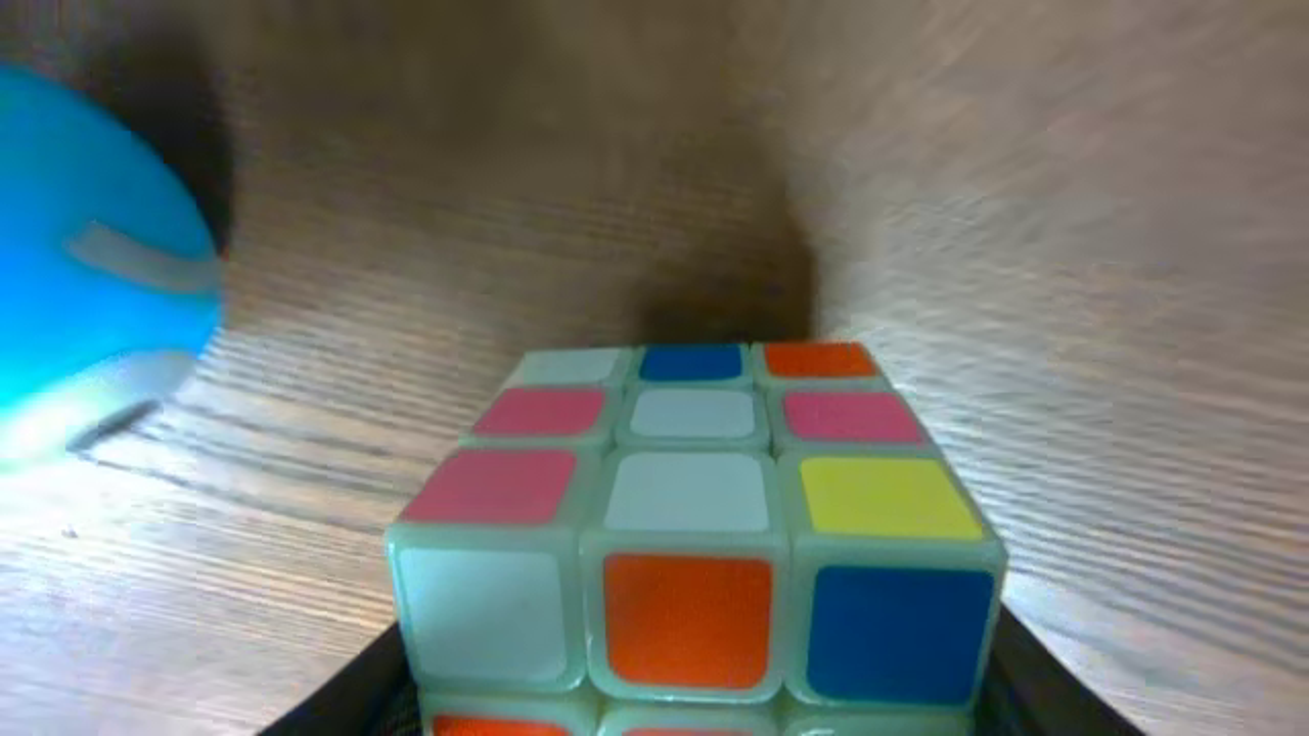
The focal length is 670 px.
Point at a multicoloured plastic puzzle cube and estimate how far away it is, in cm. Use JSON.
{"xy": [692, 532], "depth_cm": 6.4}
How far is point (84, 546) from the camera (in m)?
0.15
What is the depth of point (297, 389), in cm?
13.6
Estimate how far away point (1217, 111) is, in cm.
10.6
